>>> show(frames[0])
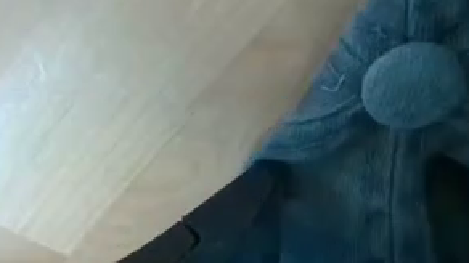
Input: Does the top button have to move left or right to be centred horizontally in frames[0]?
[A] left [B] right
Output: A
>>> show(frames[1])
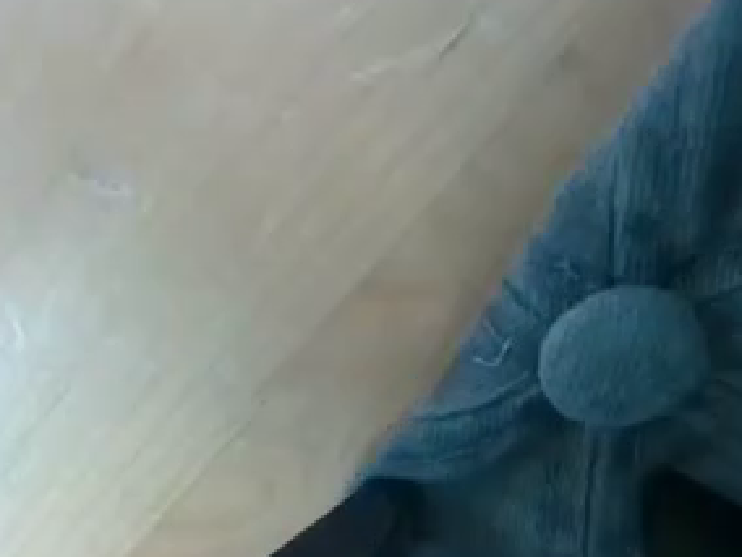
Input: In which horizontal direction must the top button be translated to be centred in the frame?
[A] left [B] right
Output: A
